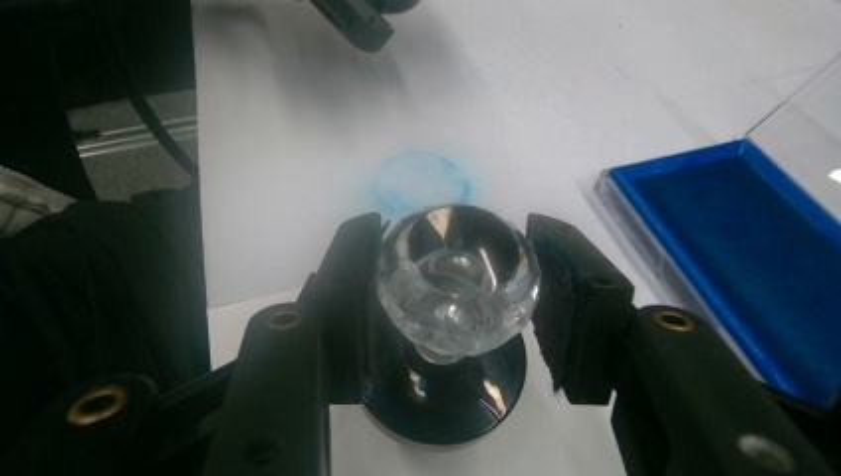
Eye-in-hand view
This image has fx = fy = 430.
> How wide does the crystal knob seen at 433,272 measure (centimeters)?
Around 3.4 cm
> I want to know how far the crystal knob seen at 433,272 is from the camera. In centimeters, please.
Around 9.0 cm
